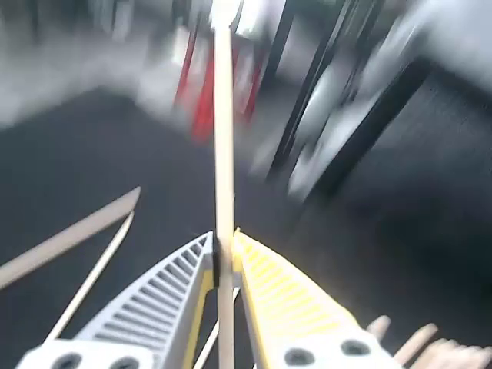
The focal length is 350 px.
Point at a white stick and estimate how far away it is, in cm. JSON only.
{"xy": [120, 234], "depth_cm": 39.3}
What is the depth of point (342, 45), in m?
1.183
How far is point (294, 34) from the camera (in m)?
1.888
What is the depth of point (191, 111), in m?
1.691
